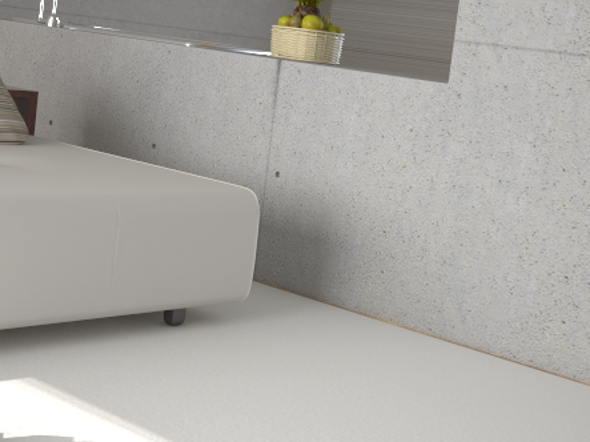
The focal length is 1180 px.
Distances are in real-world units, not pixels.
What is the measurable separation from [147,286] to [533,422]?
1409 mm

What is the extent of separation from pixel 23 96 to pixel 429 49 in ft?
16.1

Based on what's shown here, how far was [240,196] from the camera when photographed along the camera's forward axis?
4467mm

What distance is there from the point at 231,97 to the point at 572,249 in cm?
191

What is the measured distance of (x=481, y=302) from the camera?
458cm

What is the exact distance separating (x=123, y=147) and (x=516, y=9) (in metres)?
2.39

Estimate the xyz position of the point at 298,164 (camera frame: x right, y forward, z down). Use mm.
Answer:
(19, 5221, -251)

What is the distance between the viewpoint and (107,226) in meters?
4.00

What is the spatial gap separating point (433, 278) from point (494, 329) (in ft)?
1.13

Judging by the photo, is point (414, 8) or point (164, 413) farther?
point (414, 8)

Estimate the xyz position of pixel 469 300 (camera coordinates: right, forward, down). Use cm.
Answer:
(69, 462, 31)

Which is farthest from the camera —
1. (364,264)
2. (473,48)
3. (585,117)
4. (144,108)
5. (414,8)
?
(414,8)

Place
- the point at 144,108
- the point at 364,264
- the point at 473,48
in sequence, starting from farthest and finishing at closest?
the point at 144,108
the point at 364,264
the point at 473,48

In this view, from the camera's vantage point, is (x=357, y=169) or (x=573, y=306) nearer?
(x=573, y=306)

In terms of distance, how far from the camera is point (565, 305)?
4327mm

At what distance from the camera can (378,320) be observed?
4911 millimetres

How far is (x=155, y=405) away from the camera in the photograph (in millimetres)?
3504

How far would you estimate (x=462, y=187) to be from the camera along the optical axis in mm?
4627

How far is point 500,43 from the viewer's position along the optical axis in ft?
14.7

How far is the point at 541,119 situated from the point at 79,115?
9.25 ft

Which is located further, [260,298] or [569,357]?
[260,298]

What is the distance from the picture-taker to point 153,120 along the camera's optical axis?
588 cm

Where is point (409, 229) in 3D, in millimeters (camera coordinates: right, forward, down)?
(470, 4813, 35)
